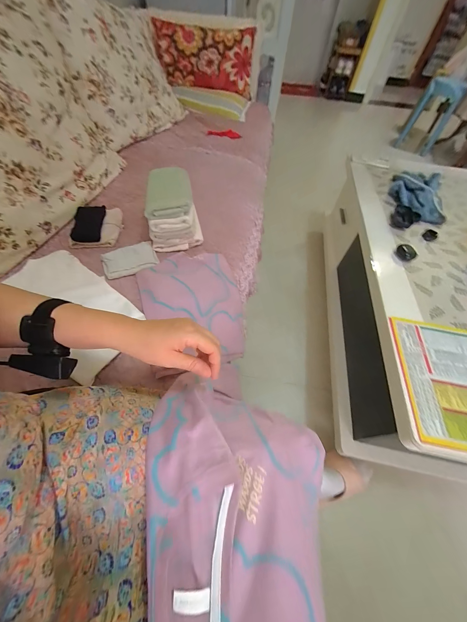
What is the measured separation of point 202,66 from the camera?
51.29 inches

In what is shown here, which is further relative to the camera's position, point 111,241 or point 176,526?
point 111,241

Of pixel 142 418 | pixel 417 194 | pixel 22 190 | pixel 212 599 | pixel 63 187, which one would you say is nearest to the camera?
pixel 212 599

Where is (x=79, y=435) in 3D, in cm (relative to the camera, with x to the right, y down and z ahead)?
(-21.1, 17.1, 30.5)

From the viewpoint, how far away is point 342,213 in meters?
1.085

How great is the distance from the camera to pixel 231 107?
141.7 centimetres

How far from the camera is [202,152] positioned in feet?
3.352

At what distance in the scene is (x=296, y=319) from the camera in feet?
3.645

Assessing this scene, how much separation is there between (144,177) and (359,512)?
1472mm

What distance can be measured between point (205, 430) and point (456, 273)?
2.644 ft

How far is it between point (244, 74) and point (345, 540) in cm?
221.4

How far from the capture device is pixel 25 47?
2.013ft

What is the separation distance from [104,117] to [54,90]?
0.268 meters

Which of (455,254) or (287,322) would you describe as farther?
(287,322)

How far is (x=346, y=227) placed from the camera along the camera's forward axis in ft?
3.263

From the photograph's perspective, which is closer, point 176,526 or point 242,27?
point 176,526

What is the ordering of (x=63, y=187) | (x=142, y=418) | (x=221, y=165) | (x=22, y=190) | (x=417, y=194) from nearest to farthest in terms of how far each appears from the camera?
(x=142, y=418) < (x=22, y=190) < (x=63, y=187) < (x=417, y=194) < (x=221, y=165)

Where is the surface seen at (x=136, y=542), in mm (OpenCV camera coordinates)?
(-125, 297, 286)

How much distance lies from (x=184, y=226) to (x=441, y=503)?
1.198m

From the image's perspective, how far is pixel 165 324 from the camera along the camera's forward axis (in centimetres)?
30.1

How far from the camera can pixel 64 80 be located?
2.437 ft

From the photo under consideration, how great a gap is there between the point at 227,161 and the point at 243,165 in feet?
0.247

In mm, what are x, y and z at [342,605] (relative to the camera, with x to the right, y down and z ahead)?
(311, 846, 646)
